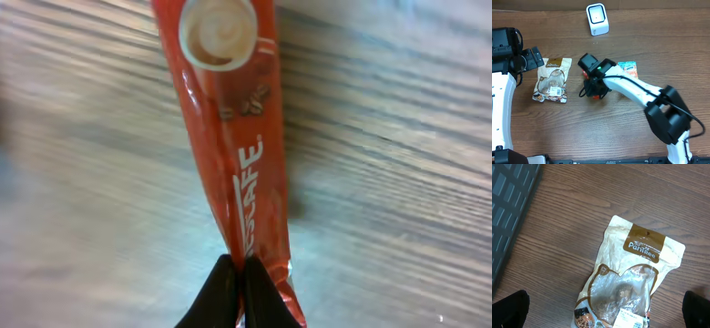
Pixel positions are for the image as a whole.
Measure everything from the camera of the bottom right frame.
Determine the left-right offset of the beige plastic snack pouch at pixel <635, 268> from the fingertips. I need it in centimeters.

5.9 cm right.

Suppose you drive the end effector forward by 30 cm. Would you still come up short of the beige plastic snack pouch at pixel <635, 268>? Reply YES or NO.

NO

